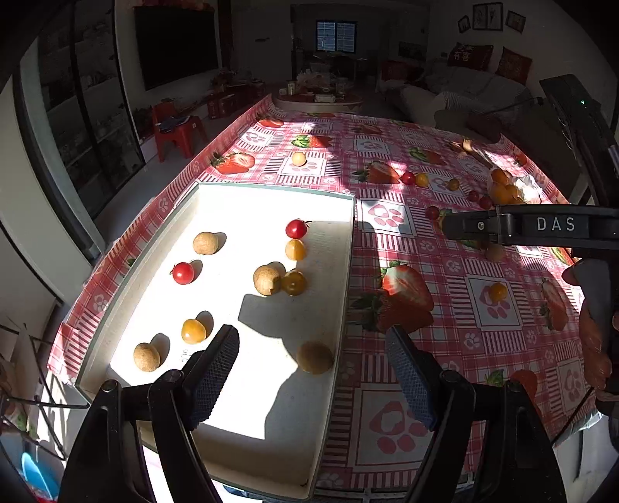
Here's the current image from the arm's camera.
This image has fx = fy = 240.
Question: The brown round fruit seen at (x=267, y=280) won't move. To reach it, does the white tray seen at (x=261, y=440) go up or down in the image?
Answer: up

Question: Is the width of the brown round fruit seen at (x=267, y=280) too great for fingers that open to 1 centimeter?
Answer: yes

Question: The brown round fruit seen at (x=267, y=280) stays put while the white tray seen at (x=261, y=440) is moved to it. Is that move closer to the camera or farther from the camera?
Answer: farther

